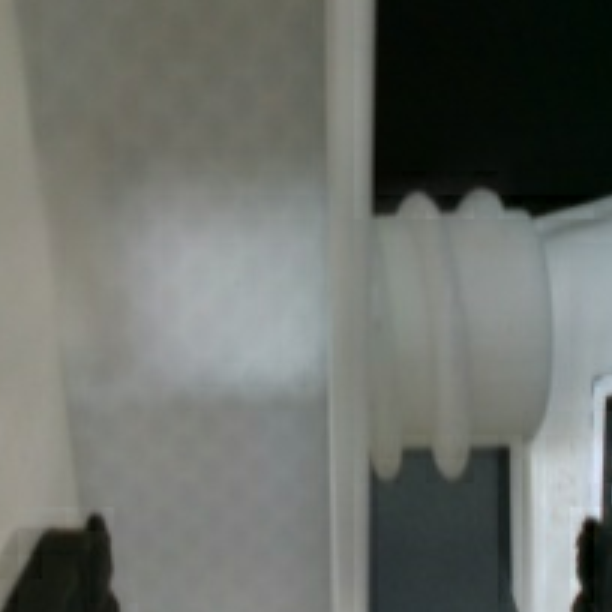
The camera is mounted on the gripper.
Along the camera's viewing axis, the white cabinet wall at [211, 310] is 10.3 cm out.
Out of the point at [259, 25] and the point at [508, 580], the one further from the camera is the point at [508, 580].
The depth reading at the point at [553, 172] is 9.7 cm.
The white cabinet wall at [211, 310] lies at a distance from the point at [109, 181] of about 2.5 cm.
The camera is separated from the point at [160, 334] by 10.4 cm.
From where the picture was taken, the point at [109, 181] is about 9.8 cm away.
